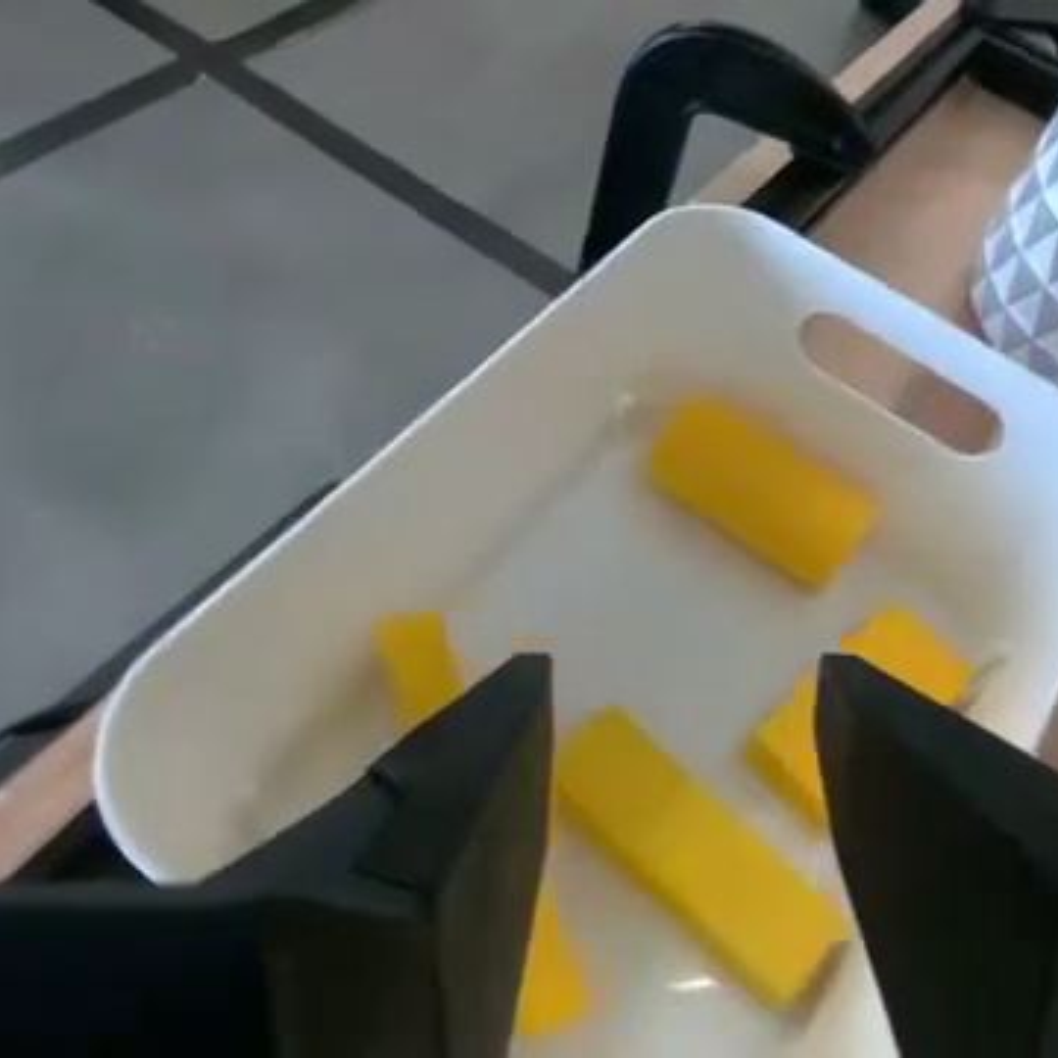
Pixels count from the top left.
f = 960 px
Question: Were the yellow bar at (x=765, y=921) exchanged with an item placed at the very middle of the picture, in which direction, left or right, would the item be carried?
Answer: right

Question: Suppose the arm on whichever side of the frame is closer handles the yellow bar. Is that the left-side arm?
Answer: no

